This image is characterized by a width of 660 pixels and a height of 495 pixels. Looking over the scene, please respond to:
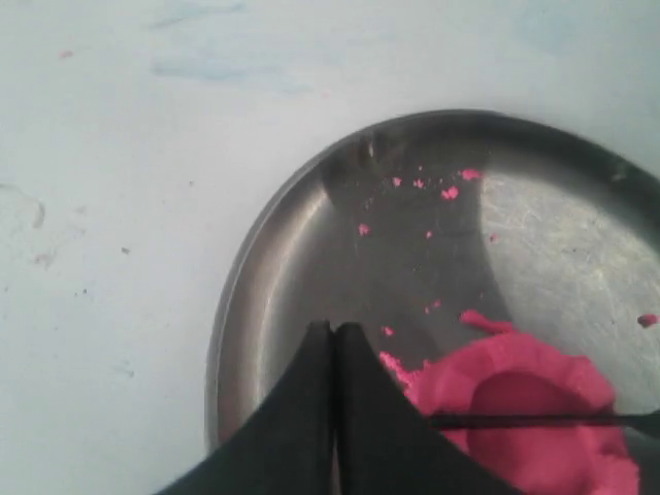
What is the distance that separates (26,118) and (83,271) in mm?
80

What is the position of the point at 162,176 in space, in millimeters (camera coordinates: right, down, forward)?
(-73, -21, 222)

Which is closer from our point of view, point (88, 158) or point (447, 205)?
point (88, 158)

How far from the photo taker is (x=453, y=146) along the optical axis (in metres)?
0.26

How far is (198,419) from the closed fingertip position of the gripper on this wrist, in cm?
8.0

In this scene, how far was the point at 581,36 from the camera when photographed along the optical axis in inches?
13.69

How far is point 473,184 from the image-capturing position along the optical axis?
25.6 centimetres

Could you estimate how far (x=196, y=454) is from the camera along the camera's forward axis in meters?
0.17

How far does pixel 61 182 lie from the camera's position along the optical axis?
211mm

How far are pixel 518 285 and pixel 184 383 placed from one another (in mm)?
148

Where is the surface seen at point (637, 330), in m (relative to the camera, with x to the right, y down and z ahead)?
(0.139, 0.048, 0.231)

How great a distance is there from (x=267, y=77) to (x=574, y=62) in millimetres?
203

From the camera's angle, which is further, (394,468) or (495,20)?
(495,20)

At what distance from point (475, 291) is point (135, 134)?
0.17 metres

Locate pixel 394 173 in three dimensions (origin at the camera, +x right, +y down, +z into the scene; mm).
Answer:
(32, -25, 246)

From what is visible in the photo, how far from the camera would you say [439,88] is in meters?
0.29

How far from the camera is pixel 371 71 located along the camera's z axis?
0.939ft

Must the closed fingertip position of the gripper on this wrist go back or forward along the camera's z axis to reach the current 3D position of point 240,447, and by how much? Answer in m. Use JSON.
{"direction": "back", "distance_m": 0.050}

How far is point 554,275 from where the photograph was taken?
23.7 centimetres

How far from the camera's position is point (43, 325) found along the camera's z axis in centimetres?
18.1

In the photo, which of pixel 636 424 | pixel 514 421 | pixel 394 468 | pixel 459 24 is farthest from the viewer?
pixel 459 24

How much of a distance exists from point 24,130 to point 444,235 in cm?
19.1

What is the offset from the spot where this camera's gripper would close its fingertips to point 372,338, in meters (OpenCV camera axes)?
(0.016, 0.014, 0.082)

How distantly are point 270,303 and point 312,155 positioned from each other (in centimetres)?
8.2

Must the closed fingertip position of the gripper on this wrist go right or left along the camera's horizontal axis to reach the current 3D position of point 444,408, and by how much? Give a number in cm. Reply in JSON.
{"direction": "right", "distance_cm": 3.2}

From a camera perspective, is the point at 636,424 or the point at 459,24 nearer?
the point at 636,424

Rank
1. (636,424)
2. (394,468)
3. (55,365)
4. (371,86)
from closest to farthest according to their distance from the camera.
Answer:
(394,468), (55,365), (636,424), (371,86)
